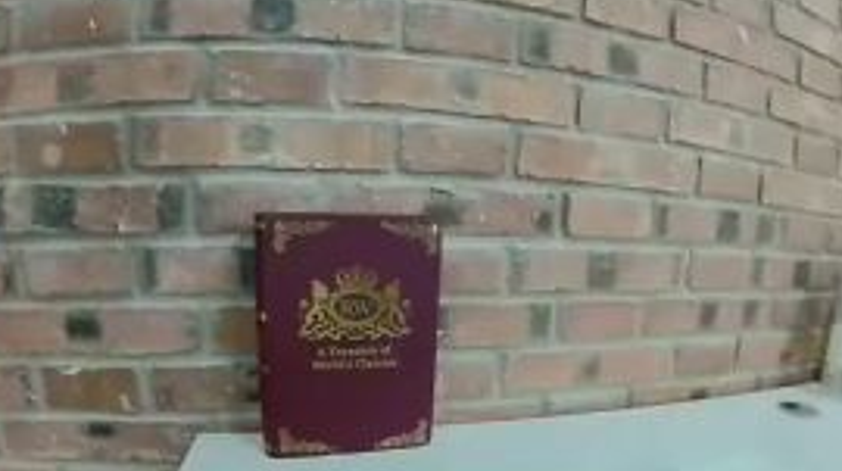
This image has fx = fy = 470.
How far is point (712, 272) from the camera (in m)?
0.535
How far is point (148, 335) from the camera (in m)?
0.414
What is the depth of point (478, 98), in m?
0.436
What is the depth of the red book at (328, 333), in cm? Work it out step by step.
True size ≈ 15.3 cm
Endpoints: (260, 333), (435, 333)
Size in the image = 435 - 260 = 175 px
Depth = focal length · true size / size in the image = 470 · 15.3 / 175 = 41.1 cm
